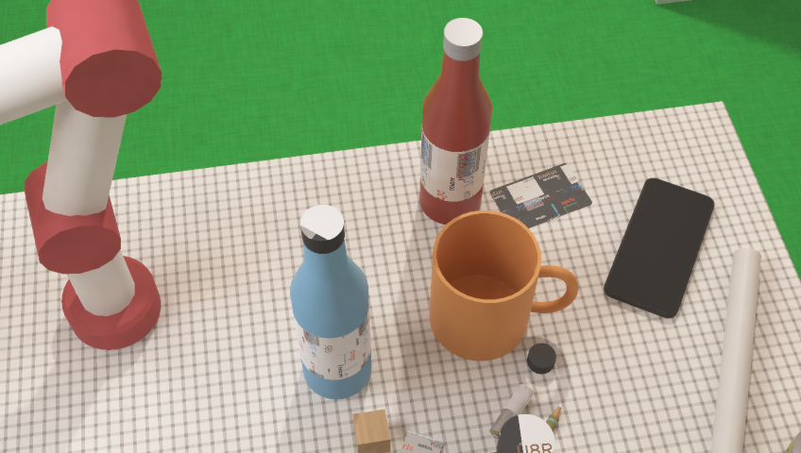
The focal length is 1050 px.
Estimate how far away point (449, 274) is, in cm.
94.7
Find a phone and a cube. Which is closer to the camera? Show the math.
Phone: at (659, 247), depth ~ 97.9 cm
Cube: at (371, 431), depth ~ 85.9 cm
Compare the depths: 85.9 < 97.9
Closer: cube
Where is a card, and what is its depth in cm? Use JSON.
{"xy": [541, 196], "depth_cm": 101.9}
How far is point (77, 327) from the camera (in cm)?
90.4
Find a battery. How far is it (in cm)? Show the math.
Location: (512, 408)
Opposite edges: (494, 437), (528, 387)
Span in the image = sqrt((528 - 494)**2 + (437 - 387)**2) = 60 px
Physical span ~ 5.2 cm
Depth = focal length * physical span / span in the image = 1050 * 5.2 / 60 = 91.0 cm
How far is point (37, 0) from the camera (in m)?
2.234
